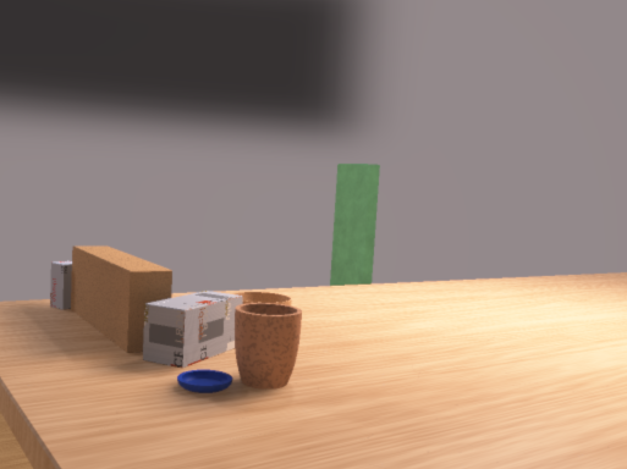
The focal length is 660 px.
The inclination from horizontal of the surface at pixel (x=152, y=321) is 90°.
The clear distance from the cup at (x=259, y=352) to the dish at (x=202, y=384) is 1 cm.
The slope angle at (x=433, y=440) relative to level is 0°.
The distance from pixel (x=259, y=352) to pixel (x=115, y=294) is 23 cm.
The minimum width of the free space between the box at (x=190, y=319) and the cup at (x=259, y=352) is 6 cm.
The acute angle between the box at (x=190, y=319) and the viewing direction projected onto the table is 24°.
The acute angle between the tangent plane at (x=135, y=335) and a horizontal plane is 90°.
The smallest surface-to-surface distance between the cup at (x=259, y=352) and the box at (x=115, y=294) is 12 cm.
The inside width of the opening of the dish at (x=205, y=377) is 4 cm.
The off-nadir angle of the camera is 86°.
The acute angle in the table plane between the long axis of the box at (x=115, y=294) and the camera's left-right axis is 56°.
